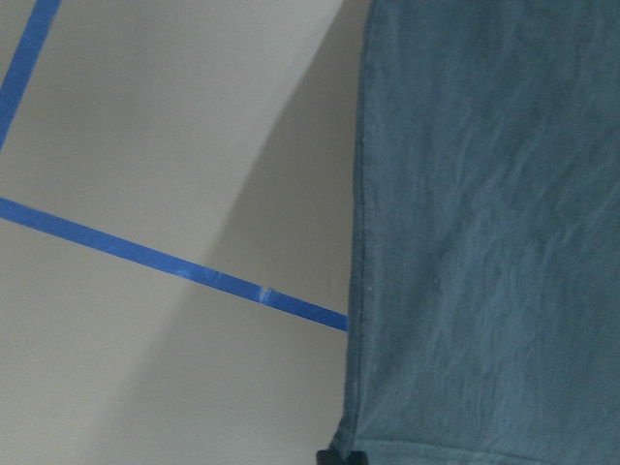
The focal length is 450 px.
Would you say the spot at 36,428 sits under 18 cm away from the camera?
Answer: no
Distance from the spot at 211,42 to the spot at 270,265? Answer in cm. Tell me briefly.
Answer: A string stretched from the spot at 270,265 to the spot at 211,42 would measure 13.2 cm.
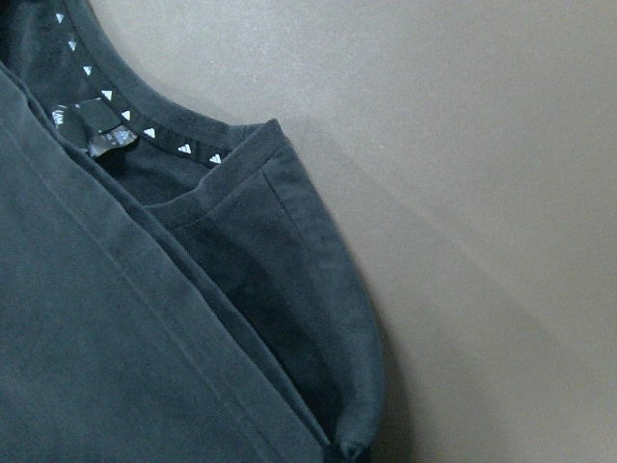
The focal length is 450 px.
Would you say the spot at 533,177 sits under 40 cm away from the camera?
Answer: yes
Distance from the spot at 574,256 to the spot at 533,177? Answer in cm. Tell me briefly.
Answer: A string stretched from the spot at 533,177 to the spot at 574,256 would measure 3.7 cm.
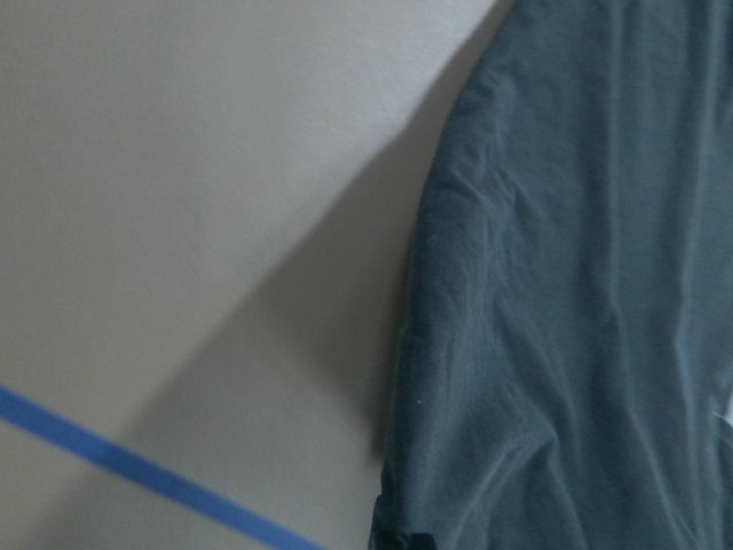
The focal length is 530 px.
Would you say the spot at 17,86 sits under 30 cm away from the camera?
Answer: yes
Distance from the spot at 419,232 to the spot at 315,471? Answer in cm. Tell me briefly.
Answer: A string stretched from the spot at 315,471 to the spot at 419,232 would measure 10.6 cm.
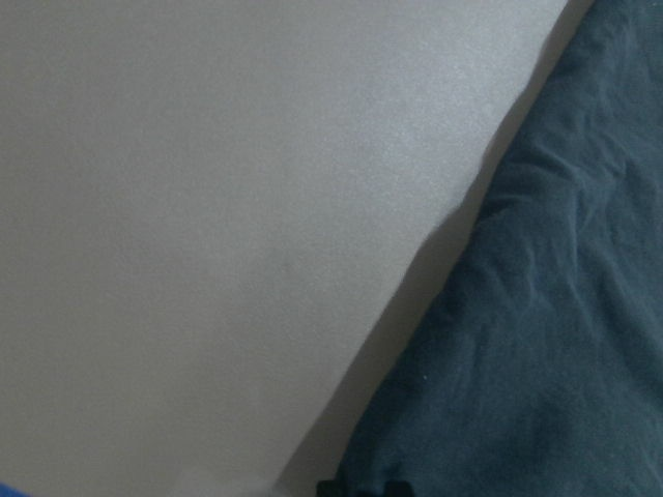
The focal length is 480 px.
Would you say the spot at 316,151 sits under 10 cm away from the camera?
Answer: no
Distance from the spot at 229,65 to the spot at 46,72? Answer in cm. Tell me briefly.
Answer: A string stretched from the spot at 46,72 to the spot at 229,65 would measure 4.8 cm.
